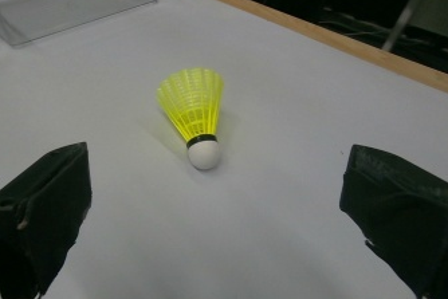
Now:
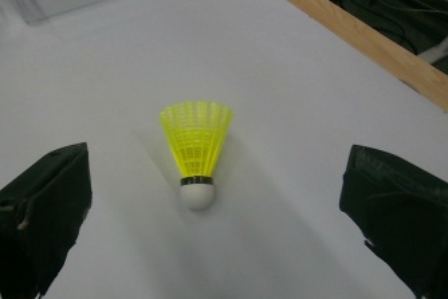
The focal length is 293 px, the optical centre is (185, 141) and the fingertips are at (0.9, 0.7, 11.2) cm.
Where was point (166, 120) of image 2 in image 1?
[165, 92]
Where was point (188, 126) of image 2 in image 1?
[187, 92]
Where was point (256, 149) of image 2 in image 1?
[249, 117]
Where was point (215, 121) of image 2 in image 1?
[210, 85]
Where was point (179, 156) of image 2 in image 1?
[181, 122]
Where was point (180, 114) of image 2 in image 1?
[177, 83]
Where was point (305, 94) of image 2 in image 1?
[280, 74]
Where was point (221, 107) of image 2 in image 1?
[213, 73]
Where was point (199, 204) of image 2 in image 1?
[208, 160]
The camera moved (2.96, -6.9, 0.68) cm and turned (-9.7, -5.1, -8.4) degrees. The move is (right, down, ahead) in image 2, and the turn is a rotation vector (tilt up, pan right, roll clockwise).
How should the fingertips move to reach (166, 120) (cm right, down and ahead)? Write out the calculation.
Match in image 1: (165, 92)
Lens distortion: small
Without the rotation = (165, 92) rotated by (9.7, 5.1, 8.4) degrees = (202, 39)
Shift in y = 39 − 120 = -81 px
Pixels from centre = 39 − 141 = -102 px
Depth = (focal length × move down − pixels from centre × move ahead) / shift = (293 × (-6.9) − (-102) × 0.68) / (-81) = (-2021.7 − (-69.36)) / (-81) = -1952.34 / (-81) = 24.1 cm
Right of the camera = (x − centre x) × depth / focal length = (166 − 185) × 24.1 / 293 = -1.6 cm
Down from the camera = (y − centre y) × depth / focal length = (120 − 141) × 24.1 / 293 = -1.7 cm
From the fingertips = (right, down, depth) − fingertips = (-1.6, -1.7, 24.1) − (0.9, 0.7, 11.2) = (-2.5, -2.4, 12.9) cm
If I closed now, would that point be between the fingertips? no
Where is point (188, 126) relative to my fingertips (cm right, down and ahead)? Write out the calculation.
Match in image 1: (187, 92)
Lens distortion: small
Without the rotation = (187, 92) rotated by (9.7, 5.1, 8.4) degrees = (225, 42)
Shift in y = 42 − 126 = -84 px
Pixels from centre = 42 − 141 = -99 px
Depth = (focal length × move down − pixels from centre × move ahead) / shift = (293 × (-6.9) − (-99) × 0.68) / (-84) = (-2021.7 − (-67.32)) / (-84) = -1954.38 / (-84) = 23.3 cm
Right of the camera = (x − centre x) × depth / focal length = (188 − 185) × 23.3 / 293 = 0.2 cm
Down from the camera = (y − centre y) × depth / focal length = (126 − 141) × 23.3 / 293 = -1.2 cm
From the fingertips = (right, down, depth) − fingertips = (0.2, -1.2, 23.3) − (0.9, 0.7, 11.2) = (-0.7, -1.9, 12.1) cm
If I closed now, would that point be between the fingertips? no
